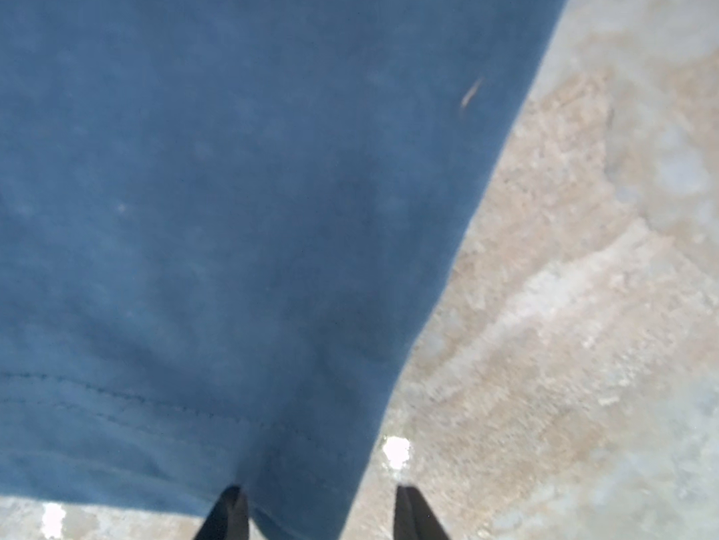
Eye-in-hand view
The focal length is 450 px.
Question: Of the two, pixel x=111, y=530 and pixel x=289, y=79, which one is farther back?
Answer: pixel x=111, y=530

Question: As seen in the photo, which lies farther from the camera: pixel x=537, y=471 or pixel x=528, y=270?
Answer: pixel x=537, y=471

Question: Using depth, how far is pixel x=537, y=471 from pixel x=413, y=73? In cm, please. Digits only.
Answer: 10.1

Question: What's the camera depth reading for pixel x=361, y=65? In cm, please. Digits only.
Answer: 7.4

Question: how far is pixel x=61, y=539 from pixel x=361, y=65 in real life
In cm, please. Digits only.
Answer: 13.0

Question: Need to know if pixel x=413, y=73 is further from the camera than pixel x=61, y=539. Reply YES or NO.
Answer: NO.

